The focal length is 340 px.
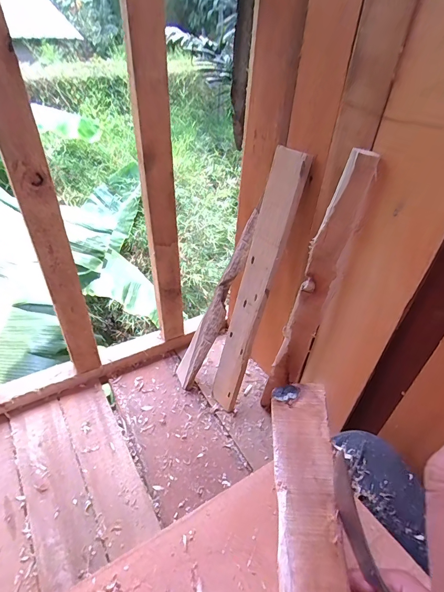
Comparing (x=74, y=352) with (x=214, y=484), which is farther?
(x=74, y=352)

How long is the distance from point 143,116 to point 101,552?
0.673 meters

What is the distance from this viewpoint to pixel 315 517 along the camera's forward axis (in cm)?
31.0

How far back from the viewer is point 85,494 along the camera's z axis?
57.9 cm

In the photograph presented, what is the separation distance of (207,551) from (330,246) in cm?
39.4

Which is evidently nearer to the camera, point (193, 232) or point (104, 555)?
point (104, 555)

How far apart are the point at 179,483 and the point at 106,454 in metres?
0.146

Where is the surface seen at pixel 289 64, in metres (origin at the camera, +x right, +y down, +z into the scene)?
(0.091, -0.309, 0.453)

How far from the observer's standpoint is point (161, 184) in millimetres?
596

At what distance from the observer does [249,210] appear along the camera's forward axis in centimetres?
65.0

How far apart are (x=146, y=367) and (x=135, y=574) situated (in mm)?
491

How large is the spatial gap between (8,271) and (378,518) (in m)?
1.518

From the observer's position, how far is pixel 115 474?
0.607 metres

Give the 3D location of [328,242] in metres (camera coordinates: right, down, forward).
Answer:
(0.150, -0.075, 0.476)

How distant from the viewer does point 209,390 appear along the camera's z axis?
0.744 meters

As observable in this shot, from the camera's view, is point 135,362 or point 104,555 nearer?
point 104,555

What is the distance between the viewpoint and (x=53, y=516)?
55.1 cm

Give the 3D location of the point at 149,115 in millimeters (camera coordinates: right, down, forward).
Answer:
(-111, -278, 521)

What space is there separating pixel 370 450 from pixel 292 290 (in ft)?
1.011

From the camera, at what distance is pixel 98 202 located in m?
2.614

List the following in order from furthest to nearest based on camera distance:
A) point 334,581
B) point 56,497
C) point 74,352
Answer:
point 74,352 → point 56,497 → point 334,581

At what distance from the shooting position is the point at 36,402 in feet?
2.286

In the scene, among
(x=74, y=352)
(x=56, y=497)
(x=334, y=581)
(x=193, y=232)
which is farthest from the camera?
(x=193, y=232)
